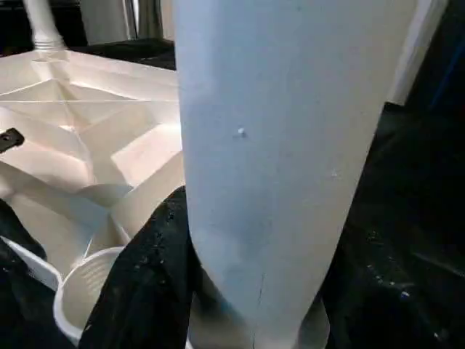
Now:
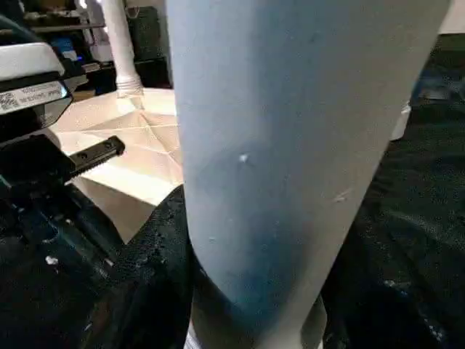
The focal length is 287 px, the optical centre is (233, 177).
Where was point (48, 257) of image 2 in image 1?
out of view
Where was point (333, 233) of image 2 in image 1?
on the gripper
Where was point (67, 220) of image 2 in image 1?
out of view
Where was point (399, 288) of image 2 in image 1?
on the gripper
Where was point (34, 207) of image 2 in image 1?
out of view
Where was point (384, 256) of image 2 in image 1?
on the gripper
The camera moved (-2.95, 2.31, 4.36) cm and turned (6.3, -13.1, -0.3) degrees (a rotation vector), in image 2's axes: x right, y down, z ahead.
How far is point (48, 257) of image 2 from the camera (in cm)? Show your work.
Same point in image 1: out of view, so can't triangulate
Estimated depth: about 18.9 cm
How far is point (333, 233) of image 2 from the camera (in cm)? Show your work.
Same point in image 1: it moves with the camera, so can't triangulate
Estimated depth: about 6.2 cm
